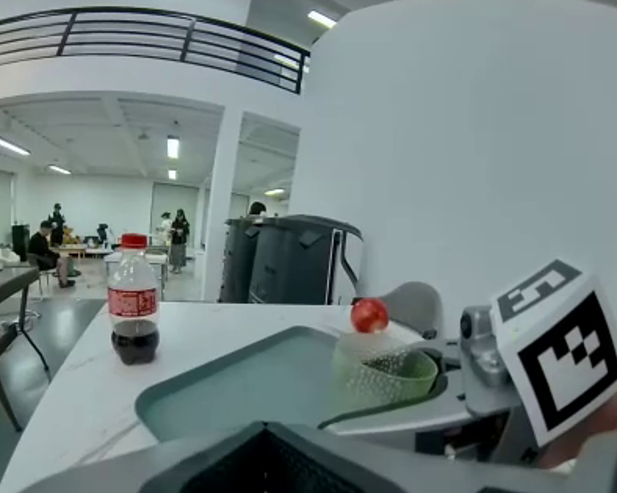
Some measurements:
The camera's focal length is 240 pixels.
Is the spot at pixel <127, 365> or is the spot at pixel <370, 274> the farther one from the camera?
The spot at pixel <370, 274>
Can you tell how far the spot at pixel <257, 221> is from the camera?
Around 159.9cm
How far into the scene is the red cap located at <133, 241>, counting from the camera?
Around 21.9cm
